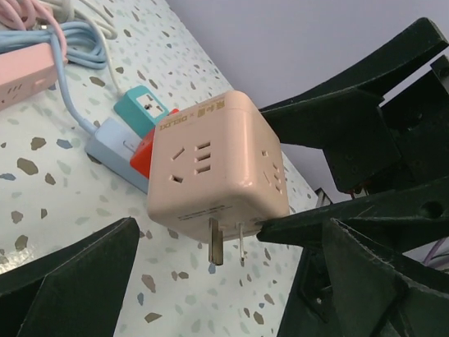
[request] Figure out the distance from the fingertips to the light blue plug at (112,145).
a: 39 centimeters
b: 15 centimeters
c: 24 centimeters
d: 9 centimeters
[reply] c
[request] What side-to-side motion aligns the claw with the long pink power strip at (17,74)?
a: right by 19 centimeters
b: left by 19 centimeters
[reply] b
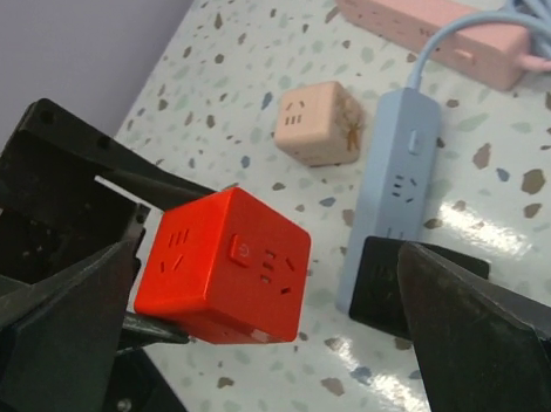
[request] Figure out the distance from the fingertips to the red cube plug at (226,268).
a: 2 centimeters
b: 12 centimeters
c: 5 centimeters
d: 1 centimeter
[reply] c
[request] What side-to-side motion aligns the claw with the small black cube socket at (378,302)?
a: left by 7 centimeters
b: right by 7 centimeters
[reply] b
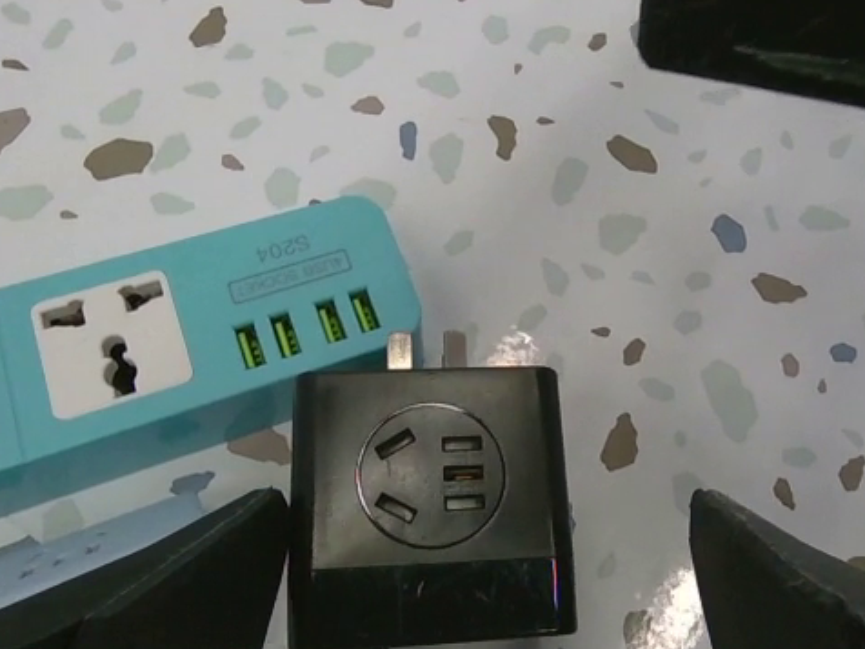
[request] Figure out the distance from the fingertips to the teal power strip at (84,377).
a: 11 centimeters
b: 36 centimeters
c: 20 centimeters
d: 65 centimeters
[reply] a
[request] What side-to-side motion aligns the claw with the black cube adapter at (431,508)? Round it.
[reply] left by 1 centimeter
